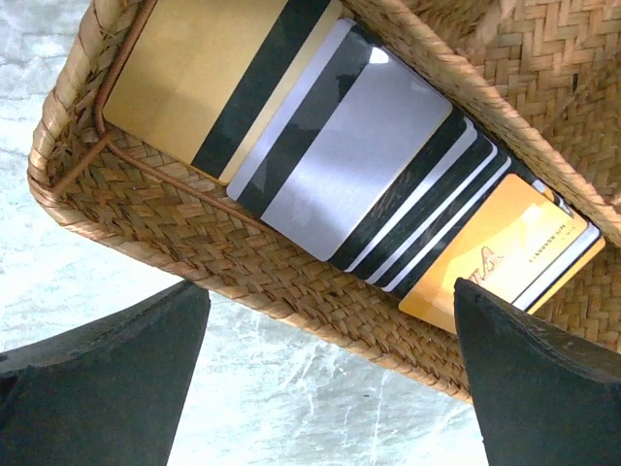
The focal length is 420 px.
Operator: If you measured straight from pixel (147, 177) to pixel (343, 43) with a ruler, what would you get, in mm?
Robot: 95
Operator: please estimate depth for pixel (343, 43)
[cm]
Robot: 16.5
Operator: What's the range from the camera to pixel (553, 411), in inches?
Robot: 2.9
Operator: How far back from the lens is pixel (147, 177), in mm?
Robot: 173
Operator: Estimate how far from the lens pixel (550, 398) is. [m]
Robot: 0.074
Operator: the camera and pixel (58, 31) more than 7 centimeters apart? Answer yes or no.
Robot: yes
